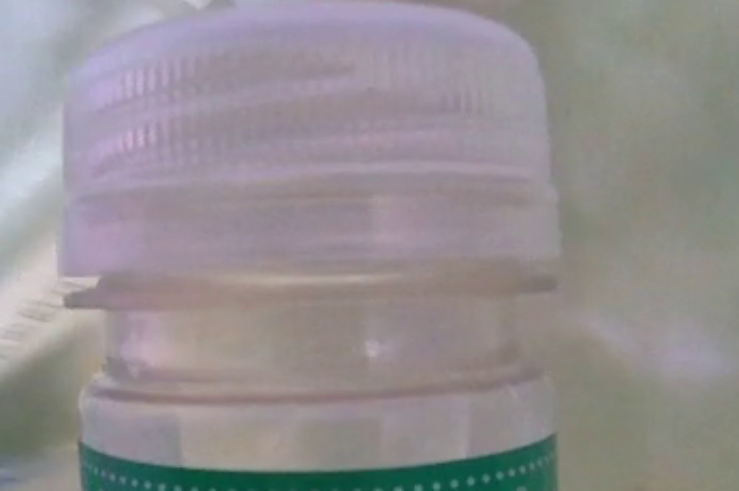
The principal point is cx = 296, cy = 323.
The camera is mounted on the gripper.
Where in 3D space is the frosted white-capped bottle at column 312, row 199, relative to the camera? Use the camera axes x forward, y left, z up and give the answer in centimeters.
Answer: (7.1, -0.1, 1.1)
